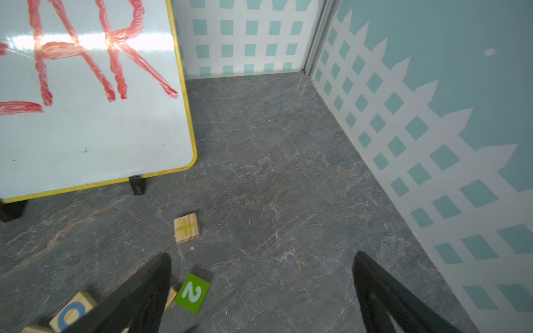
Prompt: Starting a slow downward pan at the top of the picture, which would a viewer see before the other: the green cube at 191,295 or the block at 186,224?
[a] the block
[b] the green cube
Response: [a]

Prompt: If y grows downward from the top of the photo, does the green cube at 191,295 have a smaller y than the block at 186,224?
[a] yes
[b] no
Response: [b]

